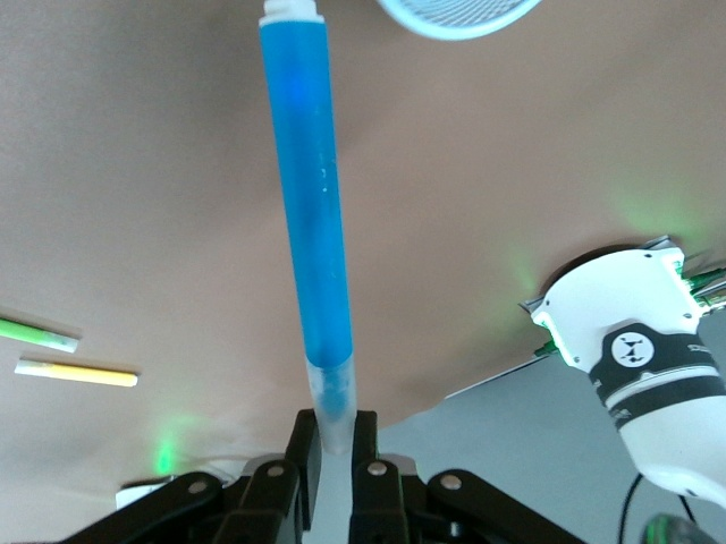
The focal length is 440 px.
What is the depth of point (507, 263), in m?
0.505
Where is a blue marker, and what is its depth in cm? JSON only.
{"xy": [293, 33], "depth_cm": 9.0}
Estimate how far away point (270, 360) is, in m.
0.609
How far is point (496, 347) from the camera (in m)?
0.680
